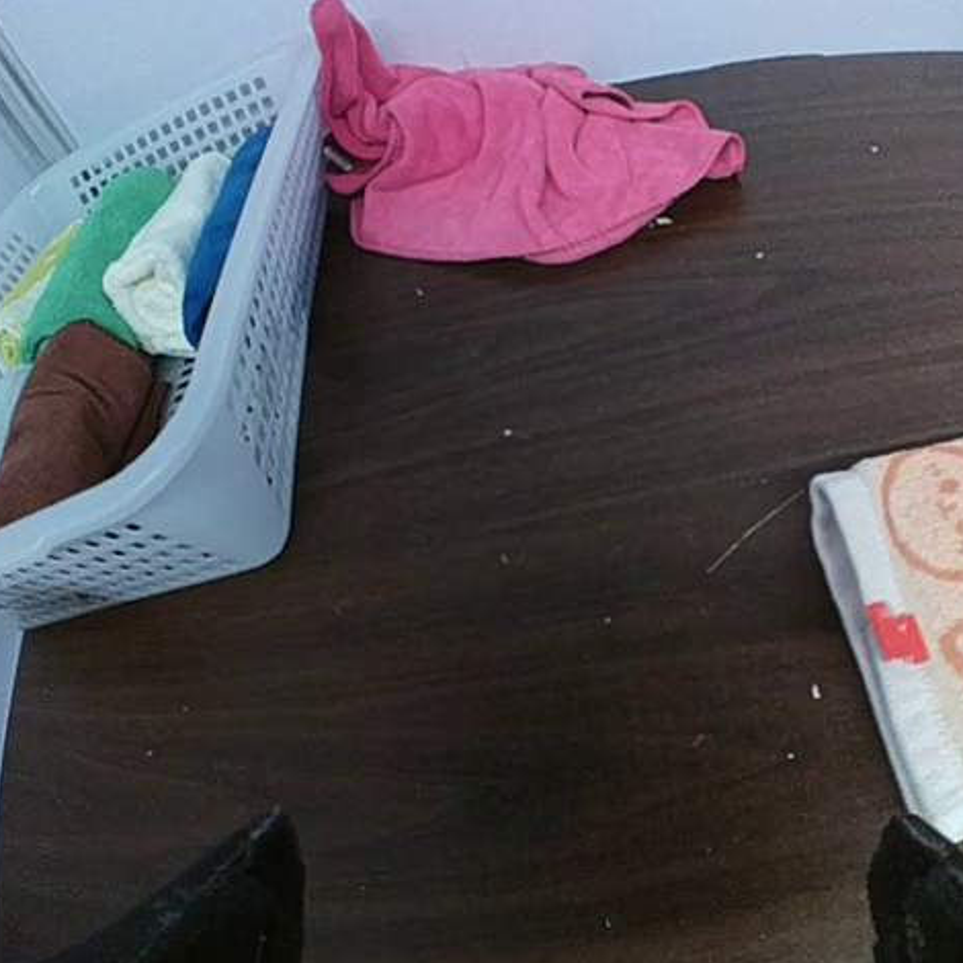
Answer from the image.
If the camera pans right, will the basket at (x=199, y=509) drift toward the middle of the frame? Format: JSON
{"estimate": "no"}
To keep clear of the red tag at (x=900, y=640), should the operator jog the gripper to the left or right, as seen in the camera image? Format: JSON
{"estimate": "left"}
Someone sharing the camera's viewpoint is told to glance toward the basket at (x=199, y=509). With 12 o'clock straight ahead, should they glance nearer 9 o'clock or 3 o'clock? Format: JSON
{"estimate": "9 o'clock"}
